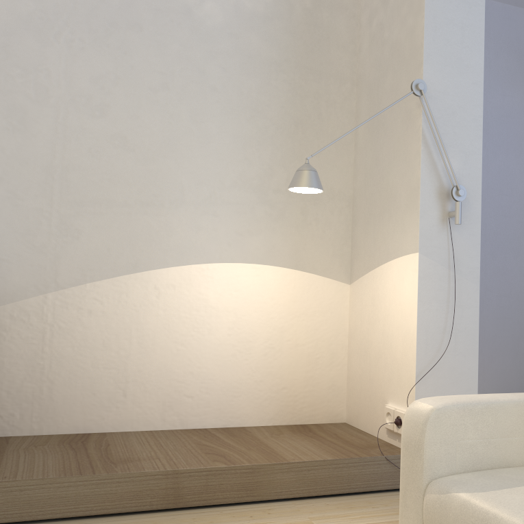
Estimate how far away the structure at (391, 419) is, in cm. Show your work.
Edges: (395, 406), (391, 431)
Real size ≈ 12.1 cm
Size in the image = √((395 − 391)² + (431 − 406)²) = 25 px
Focal length ≈ 610 px
Distance from the camera = focal length × real size / size in the image = 610 × 12.1 / 25 = 295.2 cm
